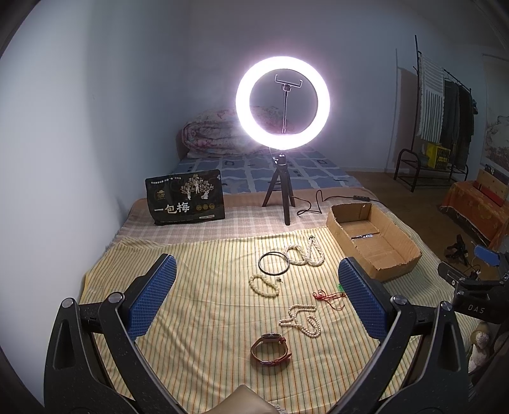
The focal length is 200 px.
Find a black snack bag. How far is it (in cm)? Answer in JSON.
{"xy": [185, 197], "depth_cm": 55.7}
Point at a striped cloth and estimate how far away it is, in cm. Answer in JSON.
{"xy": [207, 305], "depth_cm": 32.8}
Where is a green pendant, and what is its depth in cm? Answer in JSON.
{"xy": [329, 294], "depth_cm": 34.6}
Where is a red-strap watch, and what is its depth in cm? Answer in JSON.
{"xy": [269, 348], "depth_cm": 25.5}
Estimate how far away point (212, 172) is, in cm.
55.6
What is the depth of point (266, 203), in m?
0.667
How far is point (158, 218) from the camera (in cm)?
55.1
